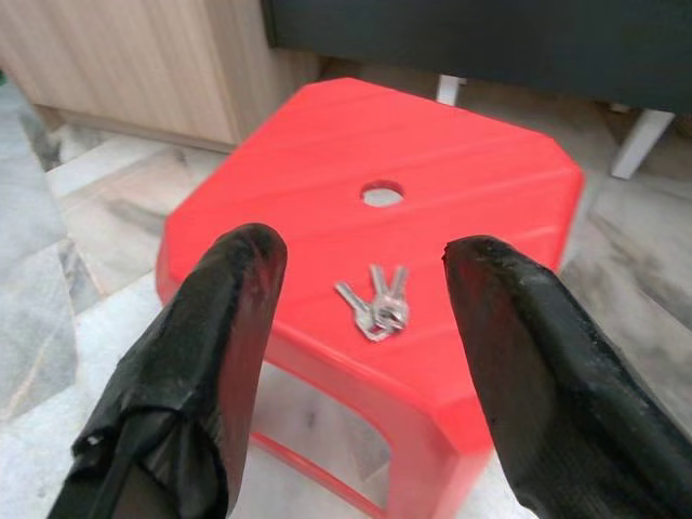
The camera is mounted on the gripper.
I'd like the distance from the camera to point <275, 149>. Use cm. 36 centimeters.
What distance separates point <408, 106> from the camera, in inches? 15 inches.
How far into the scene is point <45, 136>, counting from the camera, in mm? 1112 millimeters.
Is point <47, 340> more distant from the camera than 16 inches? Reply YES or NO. YES.
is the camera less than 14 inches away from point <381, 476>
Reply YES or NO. NO.
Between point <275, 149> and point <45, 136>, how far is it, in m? 1.05 meters.
